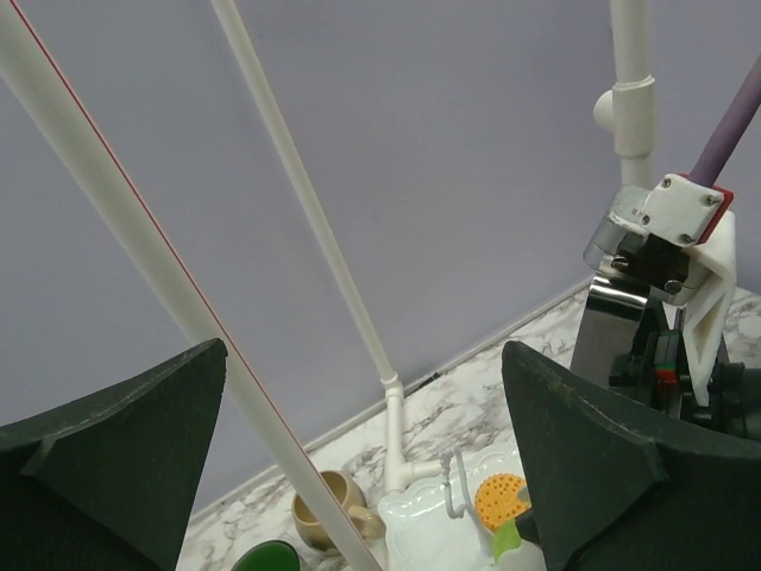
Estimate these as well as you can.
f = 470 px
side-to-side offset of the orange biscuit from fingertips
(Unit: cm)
9.4 centimetres right
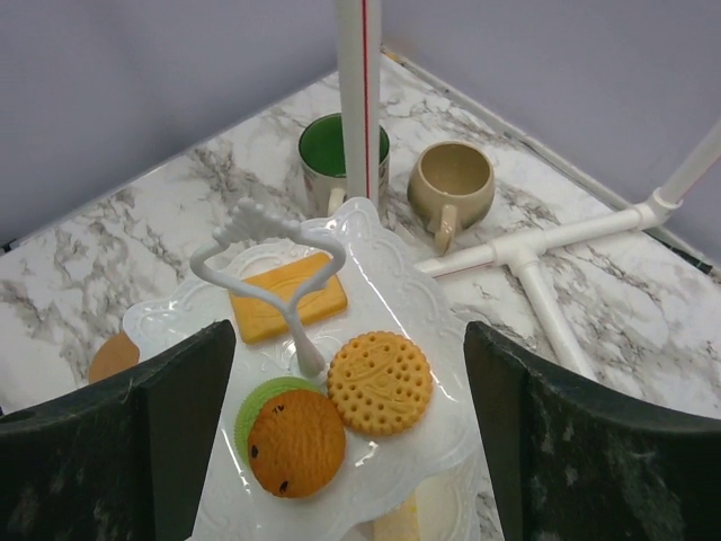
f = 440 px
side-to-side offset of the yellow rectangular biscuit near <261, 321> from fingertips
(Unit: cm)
4.5 centimetres left
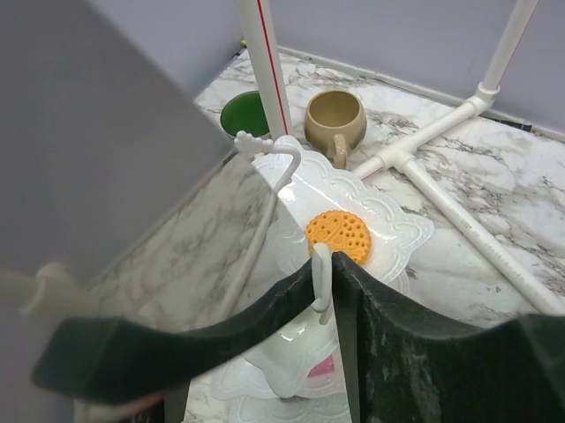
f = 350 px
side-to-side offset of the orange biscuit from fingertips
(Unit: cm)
4.2 centimetres right
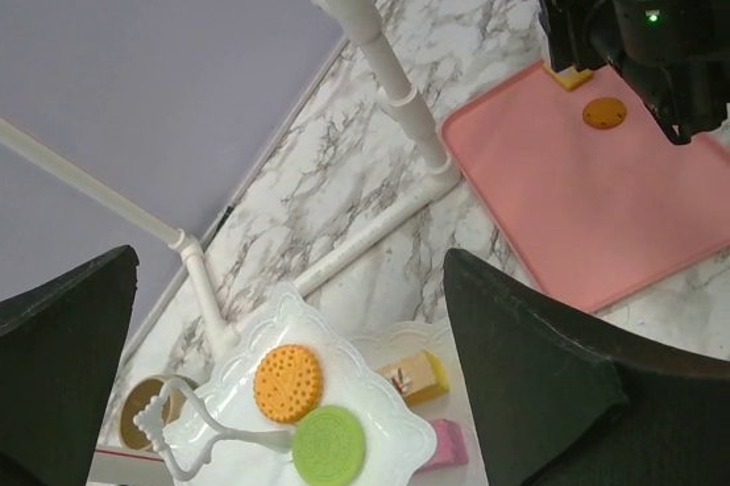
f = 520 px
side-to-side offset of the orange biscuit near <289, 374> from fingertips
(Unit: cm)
0.8 centimetres left
